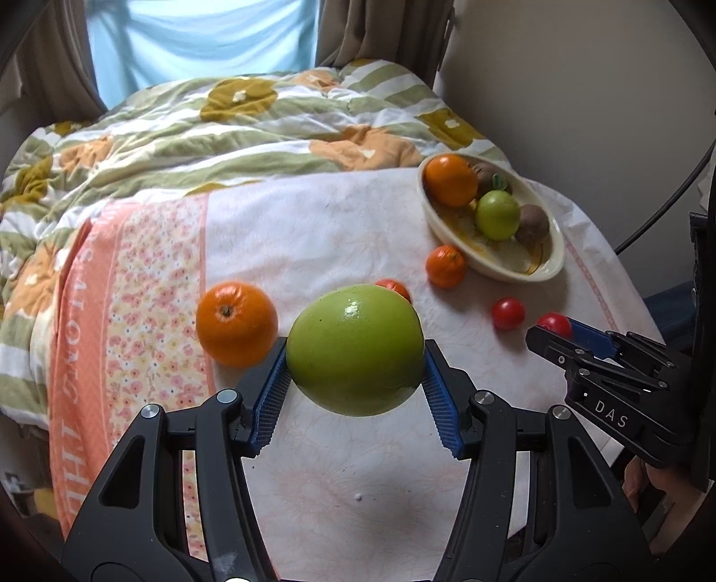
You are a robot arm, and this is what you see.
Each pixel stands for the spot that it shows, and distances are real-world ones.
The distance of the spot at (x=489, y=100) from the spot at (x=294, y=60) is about 94 cm.
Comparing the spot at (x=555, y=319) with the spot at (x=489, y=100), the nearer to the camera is the spot at (x=555, y=319).
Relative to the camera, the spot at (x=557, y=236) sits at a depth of 27 cm.
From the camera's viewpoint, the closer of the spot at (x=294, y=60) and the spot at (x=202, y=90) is the spot at (x=202, y=90).
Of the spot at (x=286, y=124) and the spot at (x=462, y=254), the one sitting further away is the spot at (x=286, y=124).
